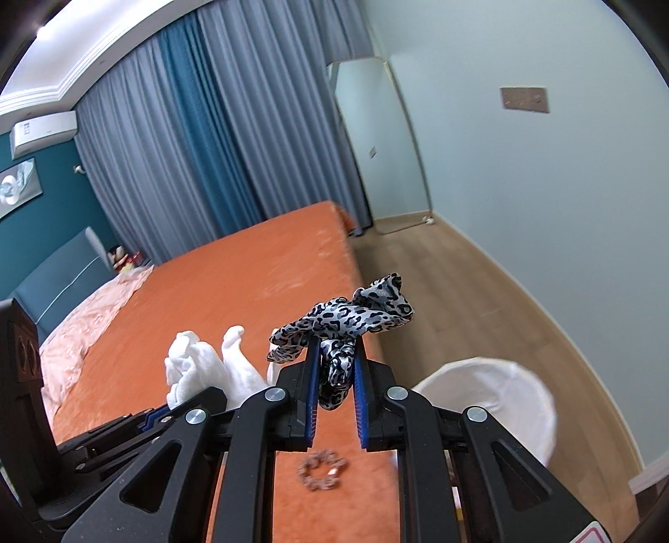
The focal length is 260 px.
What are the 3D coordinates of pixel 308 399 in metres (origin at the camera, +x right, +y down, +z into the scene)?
(-0.009, 0.039, 0.079)

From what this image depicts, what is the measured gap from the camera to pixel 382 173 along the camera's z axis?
74.90 inches

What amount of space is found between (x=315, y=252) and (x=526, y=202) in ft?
2.98

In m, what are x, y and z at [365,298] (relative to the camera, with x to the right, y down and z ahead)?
(0.012, 0.007, 0.109)

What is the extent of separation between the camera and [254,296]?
842mm

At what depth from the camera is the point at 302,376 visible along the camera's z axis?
9.1 cm

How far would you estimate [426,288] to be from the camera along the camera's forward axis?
1.37 metres

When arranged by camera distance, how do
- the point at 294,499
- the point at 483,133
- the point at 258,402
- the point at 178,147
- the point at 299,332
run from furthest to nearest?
the point at 178,147
the point at 483,133
the point at 294,499
the point at 299,332
the point at 258,402

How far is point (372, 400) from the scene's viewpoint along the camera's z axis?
0.258ft

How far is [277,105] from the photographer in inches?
60.96

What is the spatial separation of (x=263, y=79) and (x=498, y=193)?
170.9 cm

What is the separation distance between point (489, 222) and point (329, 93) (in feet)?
4.64

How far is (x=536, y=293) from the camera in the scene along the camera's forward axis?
0.92 m

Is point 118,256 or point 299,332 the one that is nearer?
point 299,332

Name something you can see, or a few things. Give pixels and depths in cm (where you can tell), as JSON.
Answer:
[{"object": "beaded scrunchie", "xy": [323, 472], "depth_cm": 33.0}, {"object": "tall mirror", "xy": [381, 146]}, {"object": "white-lined bin", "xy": [494, 397], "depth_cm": 38.3}, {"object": "wooden floor", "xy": [452, 293], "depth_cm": 127.9}, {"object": "black-and-grey leopard-print fabric strip", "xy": [347, 322], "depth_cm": 10.7}]

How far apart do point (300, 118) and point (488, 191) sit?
1356 millimetres

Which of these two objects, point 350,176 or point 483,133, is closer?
point 483,133

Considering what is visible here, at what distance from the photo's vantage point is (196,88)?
1338 mm
